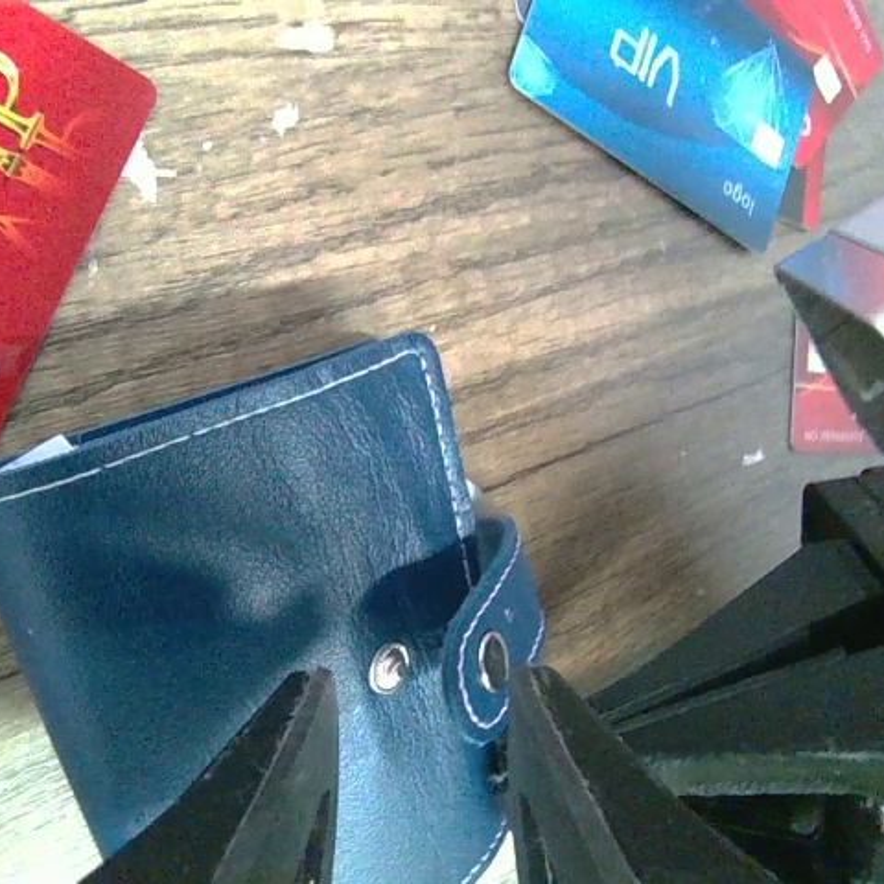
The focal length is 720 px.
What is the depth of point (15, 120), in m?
0.110
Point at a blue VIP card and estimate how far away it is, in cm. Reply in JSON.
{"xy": [684, 87], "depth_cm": 17.2}
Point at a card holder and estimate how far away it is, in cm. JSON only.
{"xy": [214, 544], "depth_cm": 10.4}
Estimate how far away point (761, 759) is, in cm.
11.3
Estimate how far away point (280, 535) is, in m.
0.109
